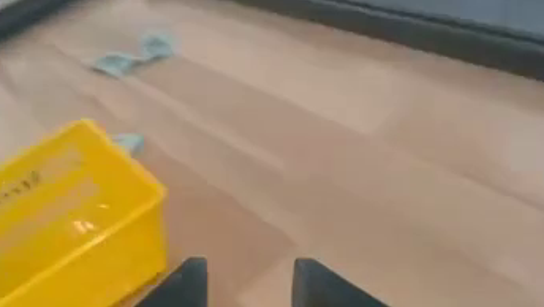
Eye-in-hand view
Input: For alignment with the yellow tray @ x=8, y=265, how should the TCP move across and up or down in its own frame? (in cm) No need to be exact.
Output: 14 cm to the left / 10 cm down.
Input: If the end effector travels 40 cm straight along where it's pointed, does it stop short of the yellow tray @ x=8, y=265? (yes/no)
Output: No.
